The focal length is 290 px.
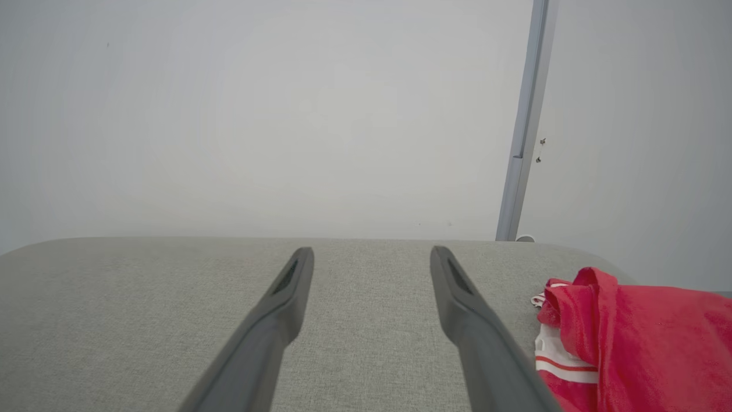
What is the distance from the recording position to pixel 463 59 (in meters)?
0.498

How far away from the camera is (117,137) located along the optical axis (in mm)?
585

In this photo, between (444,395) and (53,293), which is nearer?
(444,395)

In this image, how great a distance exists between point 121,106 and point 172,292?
453mm

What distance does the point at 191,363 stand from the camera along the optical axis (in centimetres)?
24.9

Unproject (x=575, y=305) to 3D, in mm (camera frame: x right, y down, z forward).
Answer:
(174, 82, 235)

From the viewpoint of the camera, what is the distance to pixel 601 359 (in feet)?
0.679

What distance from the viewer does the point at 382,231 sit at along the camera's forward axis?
0.640m

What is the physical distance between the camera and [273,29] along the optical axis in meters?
0.492

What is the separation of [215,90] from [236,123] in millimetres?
69

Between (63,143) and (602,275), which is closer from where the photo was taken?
(602,275)

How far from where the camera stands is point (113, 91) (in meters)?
0.545

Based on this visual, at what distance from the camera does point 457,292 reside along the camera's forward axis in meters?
0.079

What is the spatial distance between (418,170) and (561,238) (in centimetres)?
37.0

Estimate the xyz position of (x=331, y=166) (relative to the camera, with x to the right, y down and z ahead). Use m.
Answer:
(-0.071, -0.081, 0.588)

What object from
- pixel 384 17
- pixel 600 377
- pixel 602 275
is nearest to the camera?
pixel 600 377

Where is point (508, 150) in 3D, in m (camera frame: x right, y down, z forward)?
(0.276, -0.108, 0.555)

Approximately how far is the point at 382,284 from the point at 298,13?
46.2 centimetres

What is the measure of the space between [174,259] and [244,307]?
0.186 m

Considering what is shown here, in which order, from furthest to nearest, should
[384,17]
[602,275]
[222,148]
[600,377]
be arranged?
[222,148], [384,17], [602,275], [600,377]

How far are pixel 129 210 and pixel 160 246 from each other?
0.293 meters

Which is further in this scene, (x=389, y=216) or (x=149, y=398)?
(x=389, y=216)

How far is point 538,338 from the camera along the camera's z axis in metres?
0.261
